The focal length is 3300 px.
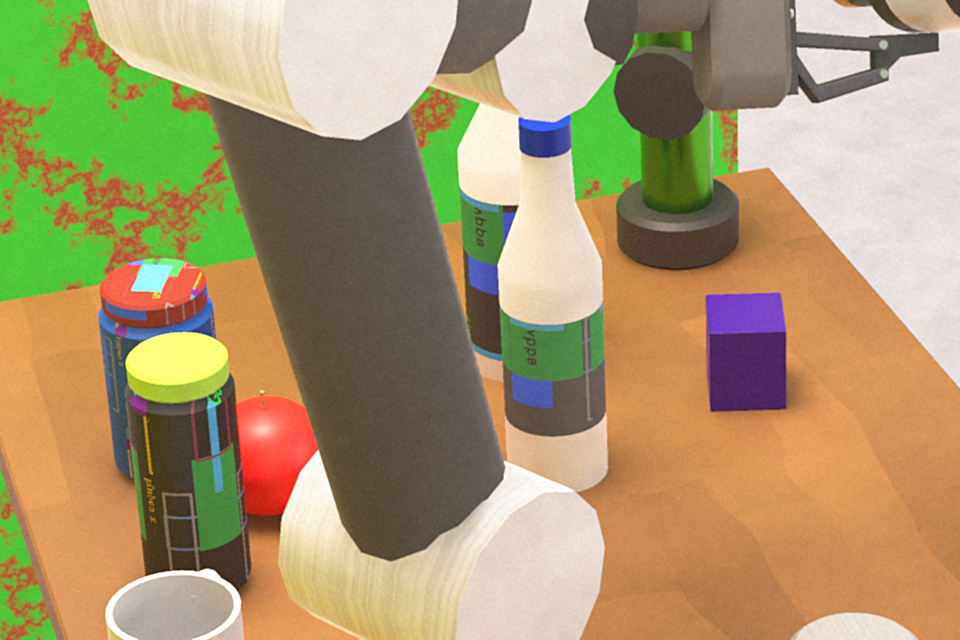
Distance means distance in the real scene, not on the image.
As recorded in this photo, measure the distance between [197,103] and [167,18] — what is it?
0.951 m

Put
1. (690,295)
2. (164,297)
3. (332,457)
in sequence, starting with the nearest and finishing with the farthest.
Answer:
(332,457)
(164,297)
(690,295)

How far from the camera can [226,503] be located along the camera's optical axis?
1835 mm

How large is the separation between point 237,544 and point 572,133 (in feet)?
1.991

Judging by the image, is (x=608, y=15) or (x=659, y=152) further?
(x=659, y=152)

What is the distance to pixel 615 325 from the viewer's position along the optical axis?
2.126m

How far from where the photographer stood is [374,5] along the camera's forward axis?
1314 millimetres

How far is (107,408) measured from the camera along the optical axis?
2061 millimetres

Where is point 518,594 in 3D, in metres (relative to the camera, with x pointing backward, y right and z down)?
(-1.511, 0.018, 0.126)

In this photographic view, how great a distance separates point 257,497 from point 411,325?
510mm

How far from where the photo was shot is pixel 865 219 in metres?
4.116

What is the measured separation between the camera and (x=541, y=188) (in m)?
1.869

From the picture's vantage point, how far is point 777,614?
183.1 cm

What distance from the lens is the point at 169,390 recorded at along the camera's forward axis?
5.878ft

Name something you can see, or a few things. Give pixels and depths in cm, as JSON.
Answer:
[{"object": "bottle", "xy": [552, 320], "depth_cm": 189.3}]

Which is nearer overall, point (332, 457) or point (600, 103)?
point (332, 457)

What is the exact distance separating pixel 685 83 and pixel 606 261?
0.484ft

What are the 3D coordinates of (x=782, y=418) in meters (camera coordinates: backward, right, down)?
(-2.015, 0.184, 0.060)
